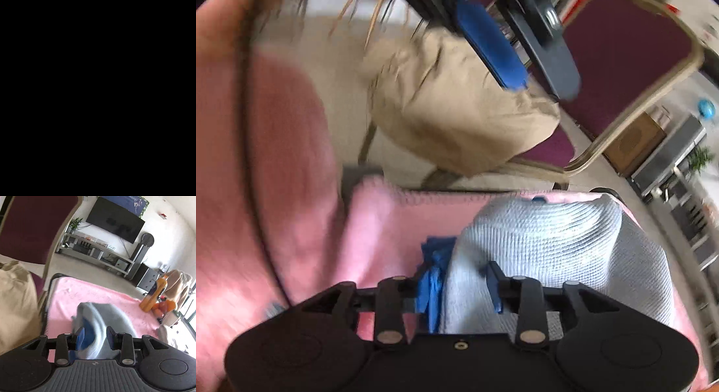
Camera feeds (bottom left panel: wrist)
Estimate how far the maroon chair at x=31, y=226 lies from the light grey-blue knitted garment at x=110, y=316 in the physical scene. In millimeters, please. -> 509 millimeters
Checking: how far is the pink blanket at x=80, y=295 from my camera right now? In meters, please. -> 0.540 meters
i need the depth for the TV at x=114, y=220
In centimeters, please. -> 203.7 centimeters
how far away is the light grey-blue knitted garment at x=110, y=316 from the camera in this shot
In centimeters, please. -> 29.5 centimeters
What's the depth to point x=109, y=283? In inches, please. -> 80.4 inches
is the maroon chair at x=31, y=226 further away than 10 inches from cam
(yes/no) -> yes
